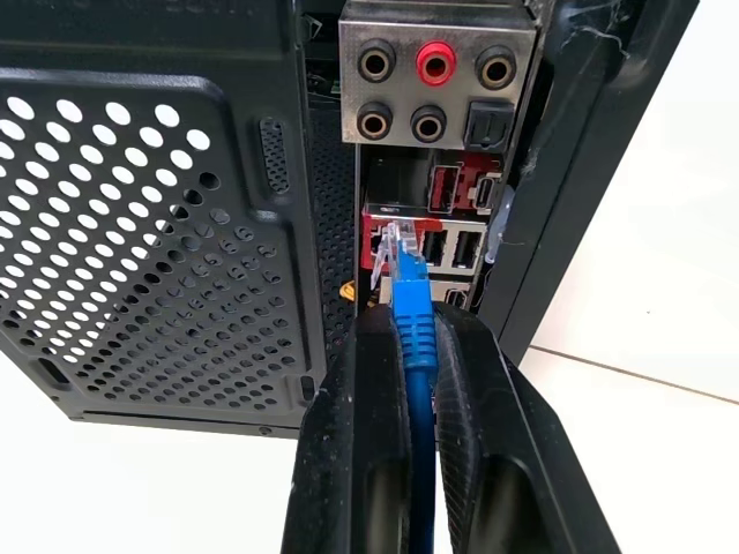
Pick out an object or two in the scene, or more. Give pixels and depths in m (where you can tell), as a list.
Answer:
- blue ethernet cable (416, 339)
- red-framed port (375, 232): 0.129 m

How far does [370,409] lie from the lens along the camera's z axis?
0.063m

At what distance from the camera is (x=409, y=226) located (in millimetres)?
122

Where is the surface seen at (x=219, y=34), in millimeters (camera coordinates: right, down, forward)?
(-29, -49, 91)

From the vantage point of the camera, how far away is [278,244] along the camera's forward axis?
130mm

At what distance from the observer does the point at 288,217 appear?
12.5 centimetres

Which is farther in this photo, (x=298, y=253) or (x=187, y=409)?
(x=187, y=409)

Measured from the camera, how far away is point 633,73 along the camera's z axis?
0.292 feet

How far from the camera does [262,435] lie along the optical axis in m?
0.205

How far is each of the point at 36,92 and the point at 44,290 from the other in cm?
7.5

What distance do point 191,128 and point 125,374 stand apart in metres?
0.121

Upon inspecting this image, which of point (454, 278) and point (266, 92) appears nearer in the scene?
point (266, 92)

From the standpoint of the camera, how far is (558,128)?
0.327ft

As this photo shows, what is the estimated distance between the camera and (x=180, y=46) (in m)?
0.093

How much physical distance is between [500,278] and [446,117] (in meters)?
0.052

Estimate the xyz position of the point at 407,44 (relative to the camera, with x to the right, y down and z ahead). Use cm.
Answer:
(0.9, -4.9, 9.5)

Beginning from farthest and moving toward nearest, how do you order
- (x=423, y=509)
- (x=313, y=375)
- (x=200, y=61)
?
(x=313, y=375) > (x=200, y=61) > (x=423, y=509)

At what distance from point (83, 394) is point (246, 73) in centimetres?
16.4
